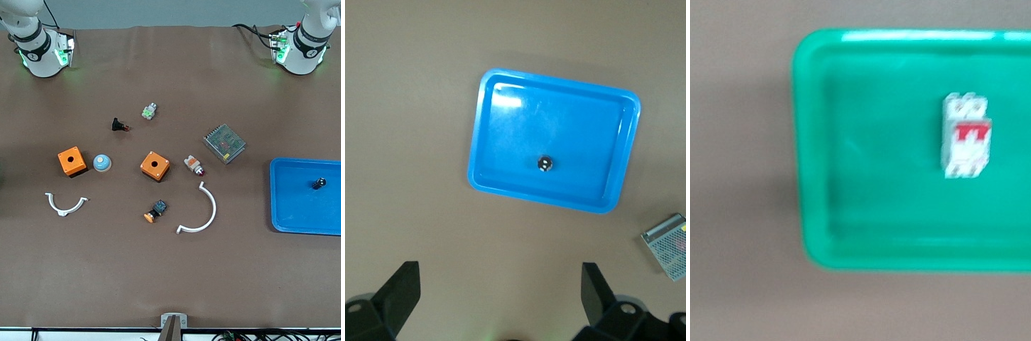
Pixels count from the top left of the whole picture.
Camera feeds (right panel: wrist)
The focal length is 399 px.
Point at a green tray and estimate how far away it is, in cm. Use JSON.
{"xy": [852, 238], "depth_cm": 48.7}
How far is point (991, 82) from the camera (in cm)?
41.6
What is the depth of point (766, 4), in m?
0.392
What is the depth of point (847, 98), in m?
0.425
